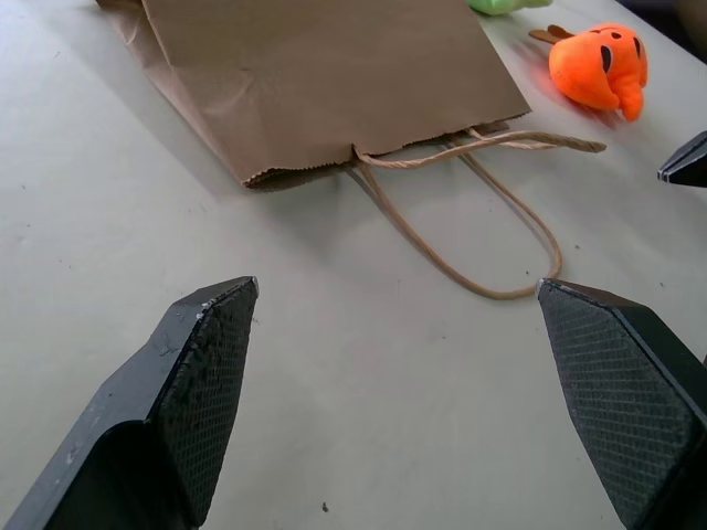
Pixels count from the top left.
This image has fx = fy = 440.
The distance from the surface at (x=662, y=356) to the surface at (x=478, y=304) is 12.9 centimetres.
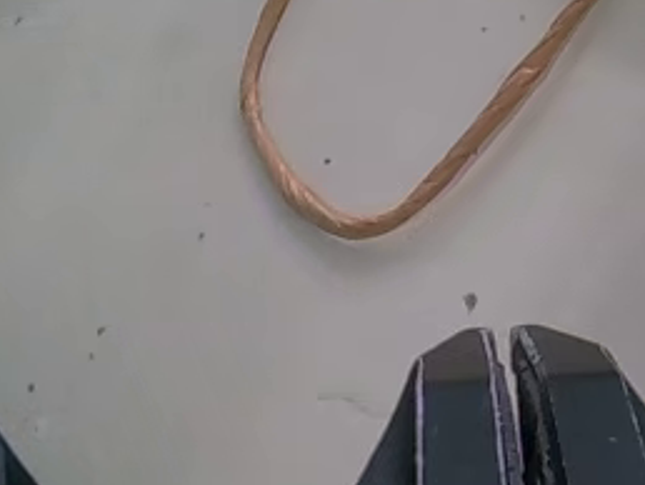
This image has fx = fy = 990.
The distance from the surface at (x=161, y=413) to the surface at (x=633, y=156) is 10.3 centimetres.
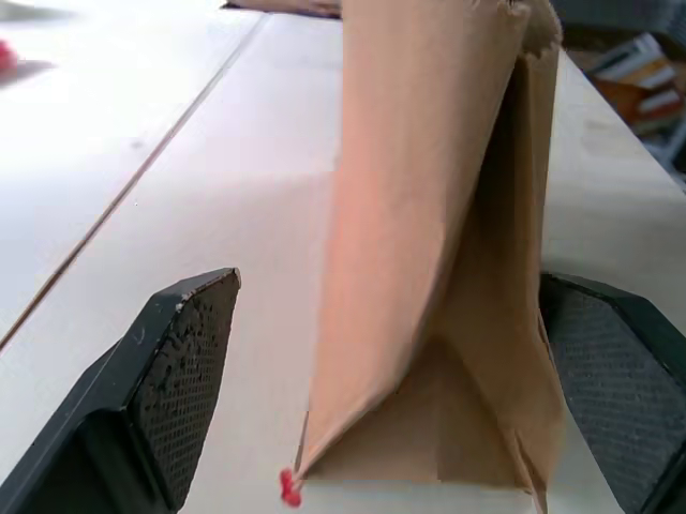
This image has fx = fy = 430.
The distance from the surface at (x=455, y=210) to the surface at (x=221, y=271) is 5.5 centimetres.
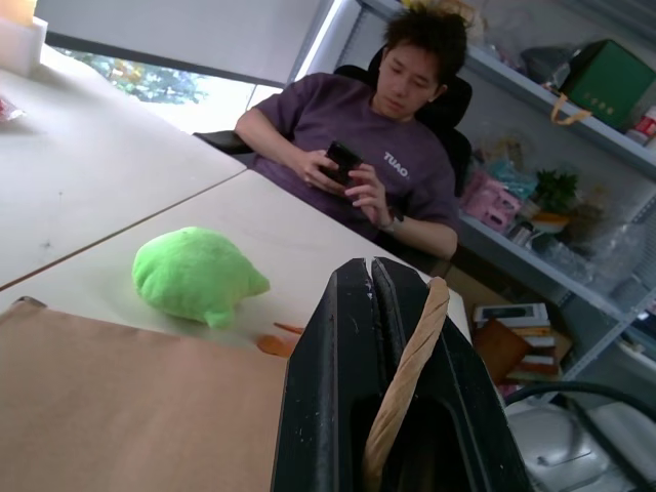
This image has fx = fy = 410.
The distance from the surface at (x=453, y=25) to the surface at (x=112, y=52) is 79.5 centimetres.
